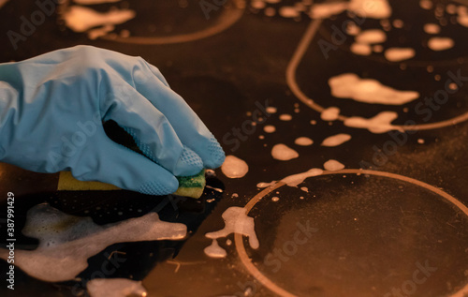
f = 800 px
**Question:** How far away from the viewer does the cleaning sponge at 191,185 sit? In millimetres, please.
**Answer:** Maybe 532 millimetres.

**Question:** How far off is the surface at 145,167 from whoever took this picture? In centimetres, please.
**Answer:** Its depth is about 51.8 centimetres.

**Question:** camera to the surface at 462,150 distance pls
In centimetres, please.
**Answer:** It's roughly 58.6 centimetres from the lens.

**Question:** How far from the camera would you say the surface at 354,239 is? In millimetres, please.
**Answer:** I'd say 510 millimetres.

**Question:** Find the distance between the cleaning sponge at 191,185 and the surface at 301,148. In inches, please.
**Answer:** Straight line: 3.8 inches.

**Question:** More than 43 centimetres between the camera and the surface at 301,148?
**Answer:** Yes.

